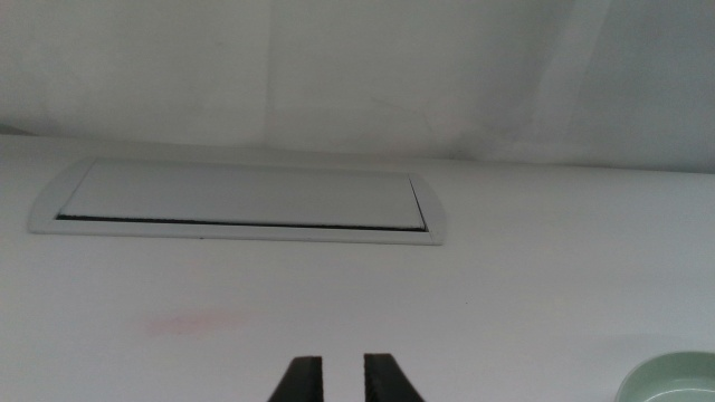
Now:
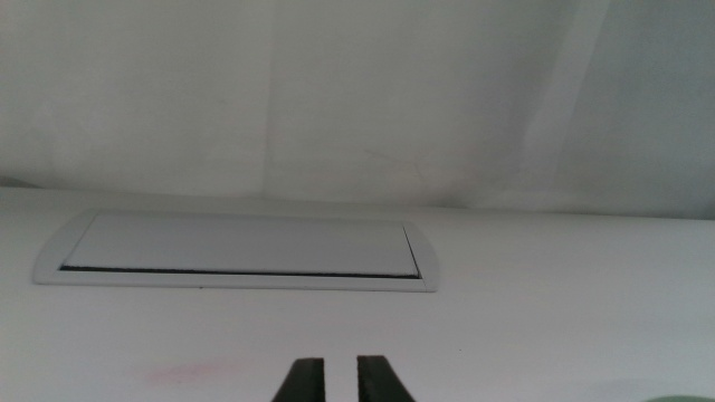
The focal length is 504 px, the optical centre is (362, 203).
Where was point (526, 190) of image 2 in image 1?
[538, 142]
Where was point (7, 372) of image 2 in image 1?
[3, 322]
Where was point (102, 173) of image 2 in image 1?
[97, 120]
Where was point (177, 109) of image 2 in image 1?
[173, 53]
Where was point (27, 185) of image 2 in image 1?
[21, 132]
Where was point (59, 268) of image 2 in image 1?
[55, 217]
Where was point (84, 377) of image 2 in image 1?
[82, 328]
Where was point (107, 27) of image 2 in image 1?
out of view
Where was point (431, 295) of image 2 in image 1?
[438, 248]
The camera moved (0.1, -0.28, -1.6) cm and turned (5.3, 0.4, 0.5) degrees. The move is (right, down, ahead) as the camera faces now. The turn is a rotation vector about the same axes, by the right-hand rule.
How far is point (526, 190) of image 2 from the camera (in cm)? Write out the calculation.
Same point in image 1: (538, 142)
Lens distortion: small
Without the rotation = (538, 142) rotated by (-5.3, -0.4, -0.5) degrees = (533, 188)
Shift in x = 533 - 526 = 7 px, too small to triangulate
Estimated depth ≈ 59.1 cm
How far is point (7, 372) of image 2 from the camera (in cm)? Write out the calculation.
Same point in image 1: (3, 322)
Lens distortion: small
Without the rotation = (3, 322) rotated by (-5.3, -0.4, -0.5) degrees = (-11, 377)
Shift in x = -11 - 7 = -18 px
Pixels from centre = -11 - 362 = -373 px
Depth = (focal length * move right - pixels from centre * move ahead) / shift = (504 * 0.1 - (-373) * (-1.6)) / (-18) = (50.4 - 596.8) / (-18) = -546.4 / (-18) = 30.4 cm
